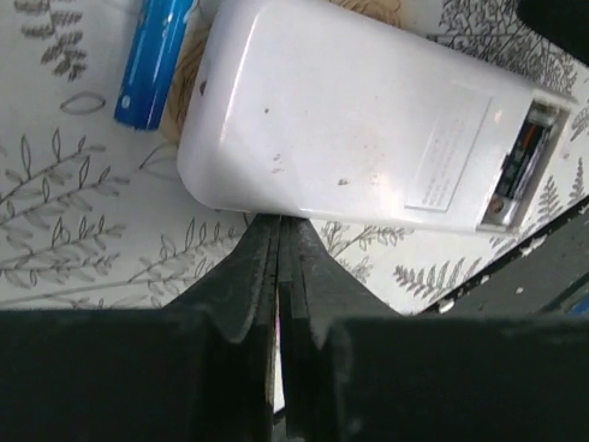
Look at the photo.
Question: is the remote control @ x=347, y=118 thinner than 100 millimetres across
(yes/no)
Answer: Yes.

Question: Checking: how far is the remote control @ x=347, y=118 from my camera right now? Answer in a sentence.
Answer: That's 127 millimetres.

